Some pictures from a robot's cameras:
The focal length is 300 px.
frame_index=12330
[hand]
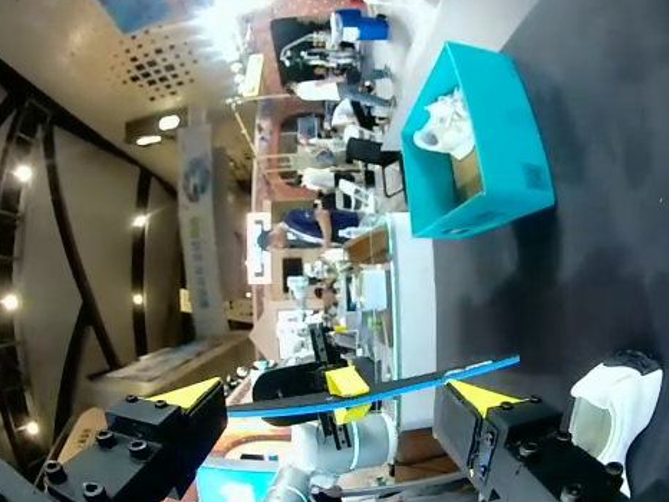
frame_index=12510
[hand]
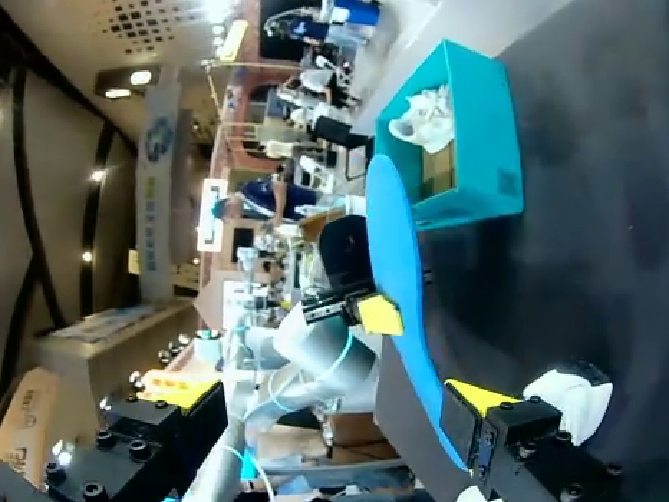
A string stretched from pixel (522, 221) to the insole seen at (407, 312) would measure 36 cm.
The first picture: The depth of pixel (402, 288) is 140 cm.
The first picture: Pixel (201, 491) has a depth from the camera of 112 cm.
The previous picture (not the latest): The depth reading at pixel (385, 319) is 149 cm.
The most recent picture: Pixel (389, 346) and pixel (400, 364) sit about 9 cm from each other.
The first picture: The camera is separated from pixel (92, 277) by 445 cm.
